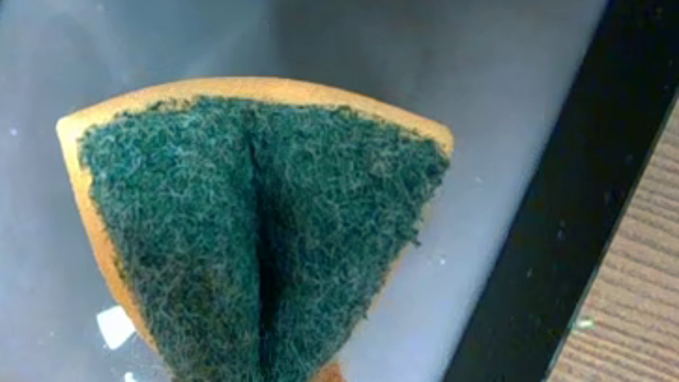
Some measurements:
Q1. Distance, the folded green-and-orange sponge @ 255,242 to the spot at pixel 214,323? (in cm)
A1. About 1.3 cm apart.

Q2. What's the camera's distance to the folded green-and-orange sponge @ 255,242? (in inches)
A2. 3.4 in from the camera.

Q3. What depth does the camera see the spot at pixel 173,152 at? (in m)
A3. It's 0.086 m away.

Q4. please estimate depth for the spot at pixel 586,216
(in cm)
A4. Estimated at 16.4 cm.

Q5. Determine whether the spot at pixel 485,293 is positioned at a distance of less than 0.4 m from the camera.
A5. Yes.

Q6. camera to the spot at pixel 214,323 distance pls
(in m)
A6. Looks like 0.078 m.

